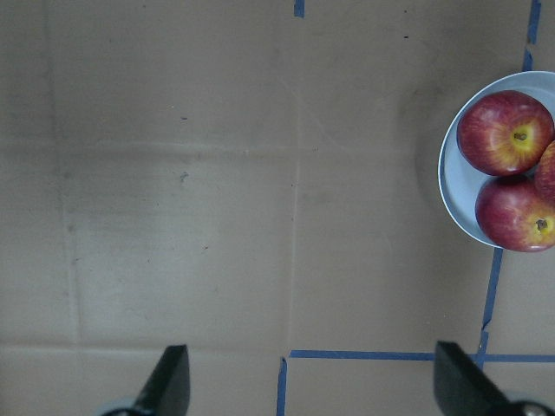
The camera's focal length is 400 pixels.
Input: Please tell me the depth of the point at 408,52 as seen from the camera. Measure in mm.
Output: Approx. 404mm.
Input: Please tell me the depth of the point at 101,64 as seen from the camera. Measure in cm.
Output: Approx. 40cm.
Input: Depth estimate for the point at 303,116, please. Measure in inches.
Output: Approx. 16in.
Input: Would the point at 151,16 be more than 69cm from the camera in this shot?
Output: No.
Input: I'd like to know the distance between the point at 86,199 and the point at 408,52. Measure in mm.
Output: Approx. 371mm.
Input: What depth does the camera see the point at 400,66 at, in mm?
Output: Approx. 407mm.
